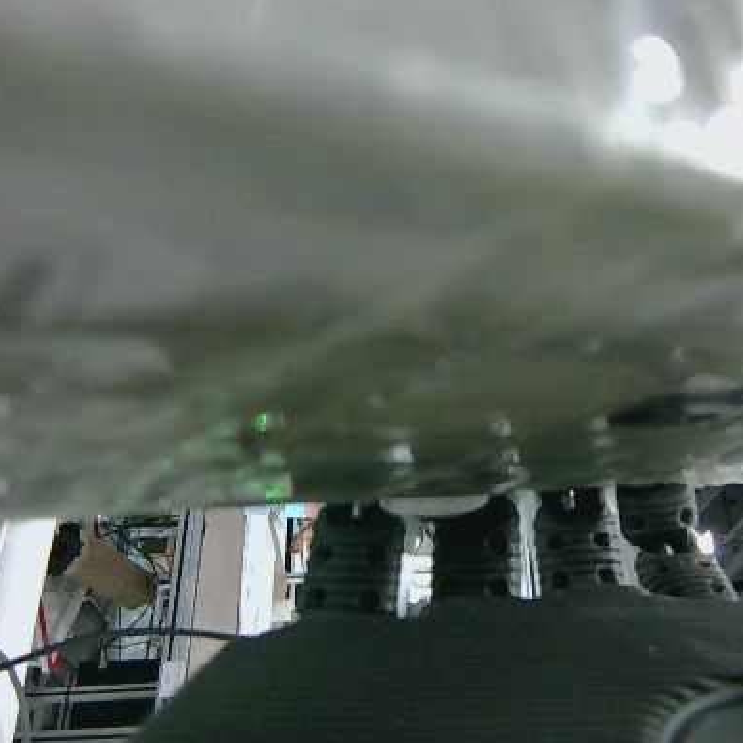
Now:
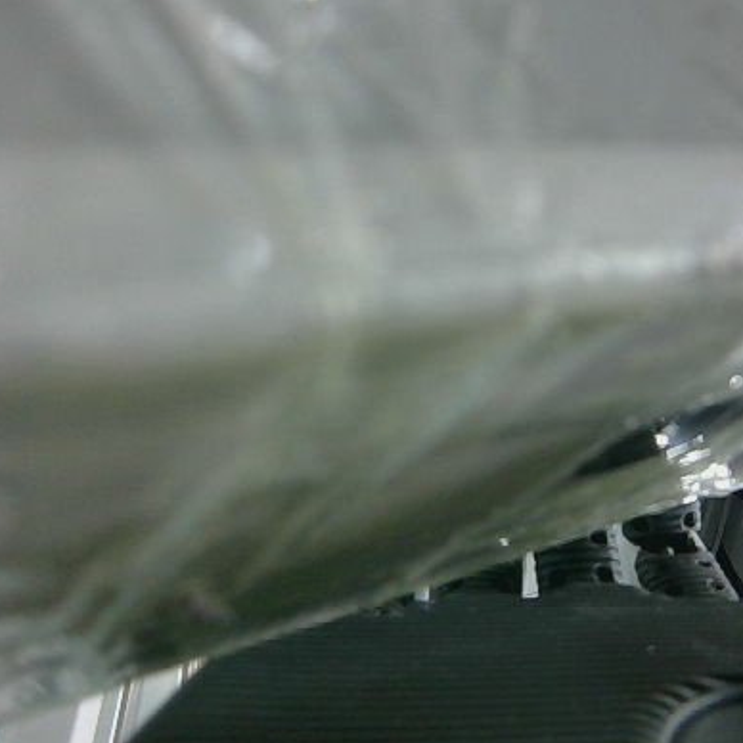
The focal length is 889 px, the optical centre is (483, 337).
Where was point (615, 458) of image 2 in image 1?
on the gripper
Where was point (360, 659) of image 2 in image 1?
on the gripper
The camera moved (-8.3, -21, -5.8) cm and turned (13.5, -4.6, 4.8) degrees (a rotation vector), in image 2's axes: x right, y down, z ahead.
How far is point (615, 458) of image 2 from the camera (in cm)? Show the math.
Same point in image 1: it moves with the camera, so can't triangulate
Depth ≈ 11.3 cm
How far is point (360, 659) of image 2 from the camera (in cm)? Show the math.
Same point in image 1: it moves with the camera, so can't triangulate
Depth ≈ 8.0 cm
